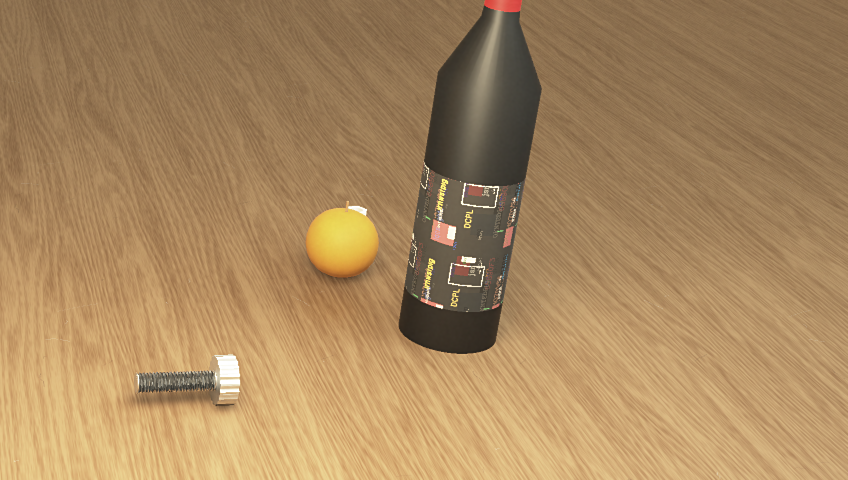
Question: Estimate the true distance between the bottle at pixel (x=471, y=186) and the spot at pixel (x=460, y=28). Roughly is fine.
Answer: 4ft

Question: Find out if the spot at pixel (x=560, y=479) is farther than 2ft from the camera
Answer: Yes

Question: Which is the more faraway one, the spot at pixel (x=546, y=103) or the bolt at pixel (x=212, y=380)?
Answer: The spot at pixel (x=546, y=103)

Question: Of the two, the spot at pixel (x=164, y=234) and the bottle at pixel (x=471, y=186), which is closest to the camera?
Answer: The bottle at pixel (x=471, y=186)

